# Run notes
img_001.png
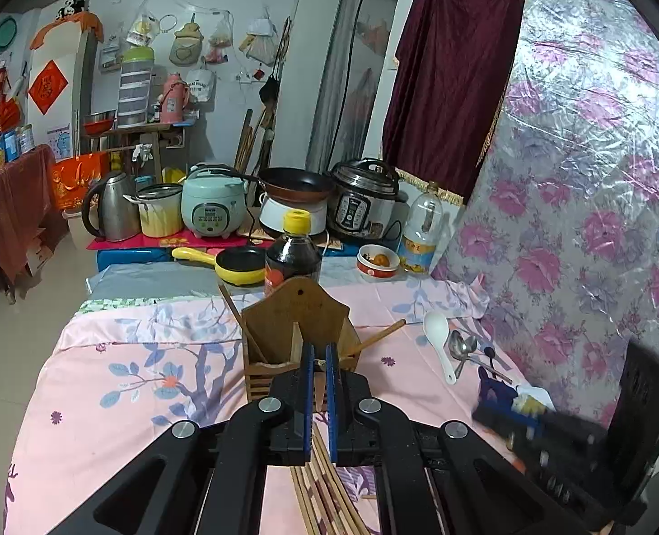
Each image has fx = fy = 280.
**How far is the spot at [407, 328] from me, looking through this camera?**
Along the camera's viewing axis, the spot at [407, 328] is 0.589 m out.

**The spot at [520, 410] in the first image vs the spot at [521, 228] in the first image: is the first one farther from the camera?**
No.

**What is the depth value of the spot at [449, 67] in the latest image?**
The spot at [449, 67] in the latest image appears at a camera distance of 0.691 m.

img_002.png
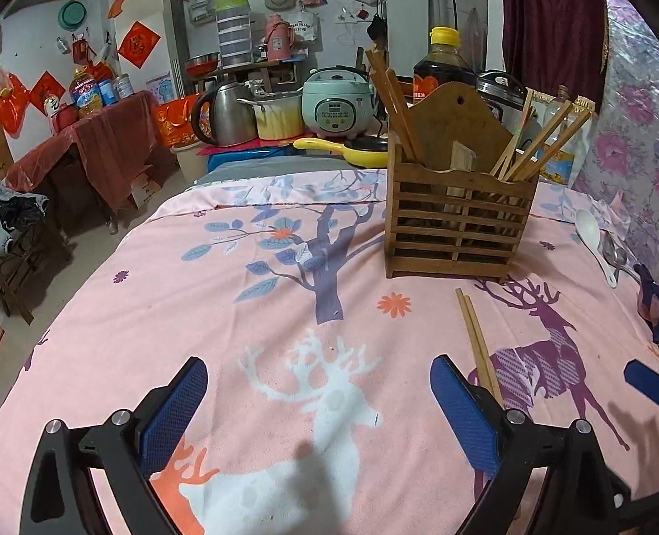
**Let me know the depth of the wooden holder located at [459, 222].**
The depth of the wooden holder located at [459, 222] is 0.242 m.

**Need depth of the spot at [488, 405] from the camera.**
The depth at the spot at [488, 405] is 0.073 m.

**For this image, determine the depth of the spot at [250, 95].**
The estimated depth of the spot at [250, 95] from the camera is 0.759 m.

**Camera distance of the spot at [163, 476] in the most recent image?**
Along the camera's viewing axis, the spot at [163, 476] in the most recent image is 0.118 m out.

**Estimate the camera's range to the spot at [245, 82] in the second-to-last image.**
The spot at [245, 82] in the second-to-last image has a depth from the camera of 1.785 m.

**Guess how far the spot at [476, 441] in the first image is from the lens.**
The depth of the spot at [476, 441] in the first image is 0.057 m.

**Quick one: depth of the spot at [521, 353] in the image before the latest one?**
From the lens, the spot at [521, 353] in the image before the latest one is about 0.563 m away.

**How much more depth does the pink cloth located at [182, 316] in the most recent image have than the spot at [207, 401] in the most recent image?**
The depth gap between the spot at [207, 401] in the most recent image and the farther pink cloth located at [182, 316] in the most recent image is 0.066 m.

